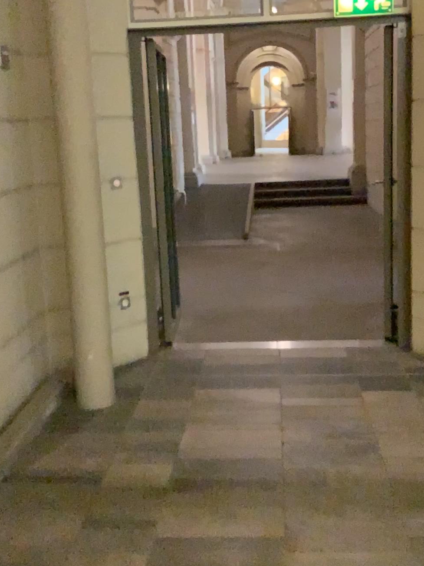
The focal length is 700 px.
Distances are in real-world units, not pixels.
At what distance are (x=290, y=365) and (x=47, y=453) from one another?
1661 millimetres

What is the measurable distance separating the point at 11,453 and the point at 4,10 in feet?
7.68

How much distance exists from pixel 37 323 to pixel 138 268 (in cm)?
77

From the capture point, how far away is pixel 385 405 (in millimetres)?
3785

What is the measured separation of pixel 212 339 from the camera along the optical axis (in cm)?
499

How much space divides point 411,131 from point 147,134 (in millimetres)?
1718

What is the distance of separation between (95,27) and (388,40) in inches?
76.7

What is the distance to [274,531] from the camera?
107 inches

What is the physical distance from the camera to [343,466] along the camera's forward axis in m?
3.18

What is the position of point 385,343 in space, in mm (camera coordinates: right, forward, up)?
(1161, 4688, -400)

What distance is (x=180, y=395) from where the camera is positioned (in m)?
4.07

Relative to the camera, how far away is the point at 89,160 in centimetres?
369

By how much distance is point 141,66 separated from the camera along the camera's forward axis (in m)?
4.47

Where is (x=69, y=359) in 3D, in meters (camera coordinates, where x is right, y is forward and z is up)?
(-0.91, 4.51, -0.48)

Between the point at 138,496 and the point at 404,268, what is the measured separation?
7.79 ft

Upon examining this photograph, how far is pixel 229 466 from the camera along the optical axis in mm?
3235

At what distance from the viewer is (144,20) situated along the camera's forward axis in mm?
4485

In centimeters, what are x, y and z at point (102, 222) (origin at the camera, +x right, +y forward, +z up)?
(-62, 391, 34)
